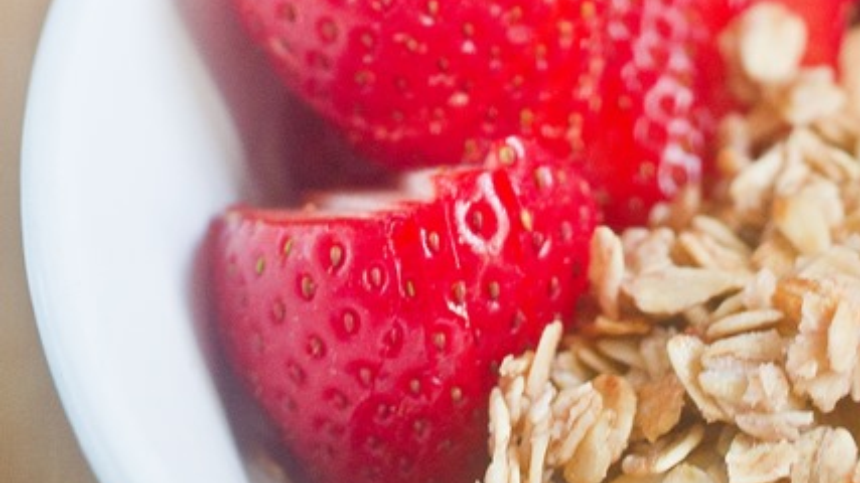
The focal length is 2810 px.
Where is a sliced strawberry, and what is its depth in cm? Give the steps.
Position in the image: (399, 325)
Edge pixels: (287, 445), (548, 164)
Size in the image = √((548 - 287)² + (445 - 164)²) = 384 px
Real size ≈ 2.5 cm
Depth = focal length × real size / size in the image = 2810 × 2.5 / 384 = 18.3 cm
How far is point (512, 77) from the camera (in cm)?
19.6
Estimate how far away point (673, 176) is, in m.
0.205
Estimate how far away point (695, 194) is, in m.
0.203
